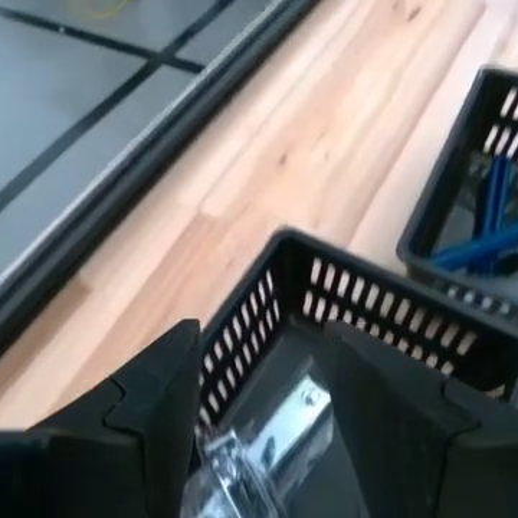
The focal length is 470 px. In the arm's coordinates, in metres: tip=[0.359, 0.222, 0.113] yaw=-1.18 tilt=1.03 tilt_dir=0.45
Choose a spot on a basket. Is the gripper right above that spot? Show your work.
Basket: at (377, 311)
Spot straight below the gripper: (272, 477)
Gap right in the image ≈ 0.052 m
Gap up in the image ≈ 0.062 m
Image right, in the arm's axes = (cos(yaw), sin(yaw)) = (cos(-1.18), sin(-1.18)) = (0.381, -0.925)
Image up, in the arm's axes = (-sin(yaw), cos(yaw)) = (0.925, 0.381)
Move = gap right × image right + gap up × image up = 0.052 × (0.381, -0.925) + 0.062 × (0.925, 0.381) = (0.077, -0.024) m
Target = tip + move = (0.359, 0.222) + (0.077, -0.024) = (0.436, 0.198) m
Length of the move = √(0.077² + (-0.024)²) = 0.081 m
Lined up (within 0.02 m)? 0.081 ≥ 0.02, so no
